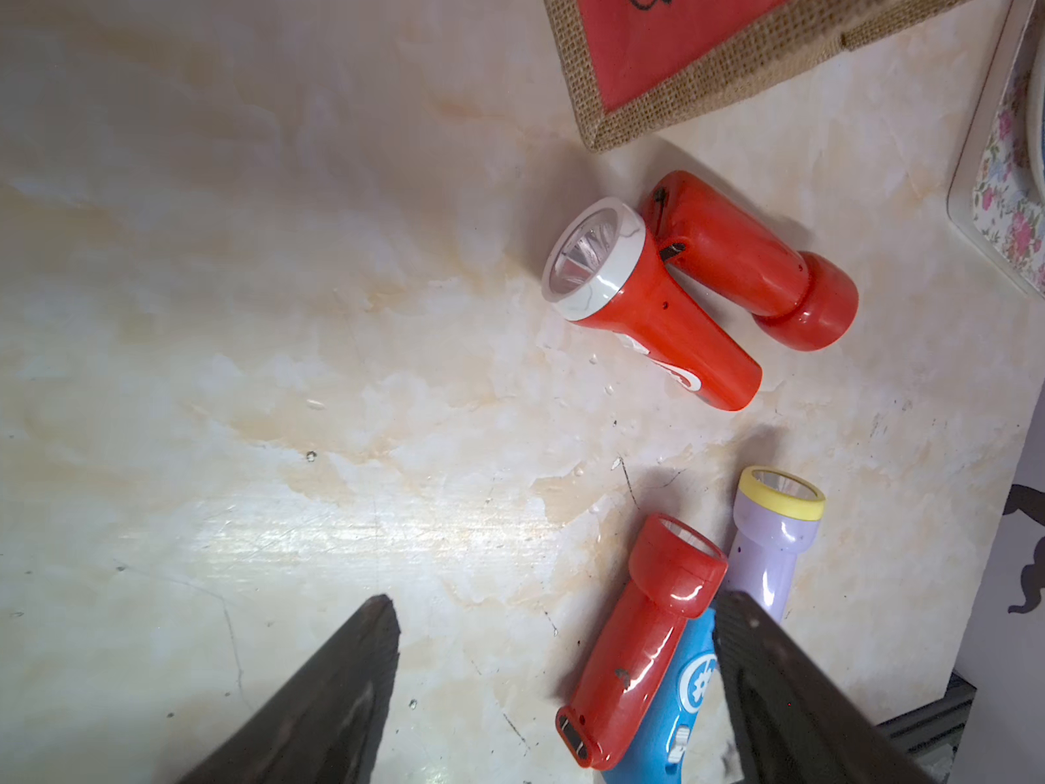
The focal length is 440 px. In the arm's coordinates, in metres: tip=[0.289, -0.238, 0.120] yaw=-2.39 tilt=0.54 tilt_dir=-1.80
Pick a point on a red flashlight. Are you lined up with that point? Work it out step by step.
Red flashlight: pixel (675, 559)
Spot straight below the gripper: (441, 459)
Offset right in the picture ≈ 0.104 m
Offset up in the picture ≈ -0.055 m
Picture right, in the arm's axes = (cos(yaw), sin(yaw)) = (cos(-2.39), sin(-2.39)) = (-0.731, -0.683)
Picture up, in the arm's axes = (-sin(yaw), cos(yaw)) = (0.683, -0.731)
Move = offset right × picture right + offset up × picture up = 0.104 × (-0.731, -0.683) + (-0.055) × (0.683, -0.731) = (-0.114, -0.031) m
New position = tip + move = (0.289, -0.238) + (-0.114, -0.031) = (0.175, -0.269) m
Distance to move = √((-0.114)² + (-0.031)²) = 0.118 m
Lined up (within 0.02 m)? 0.118 ≥ 0.02, so no
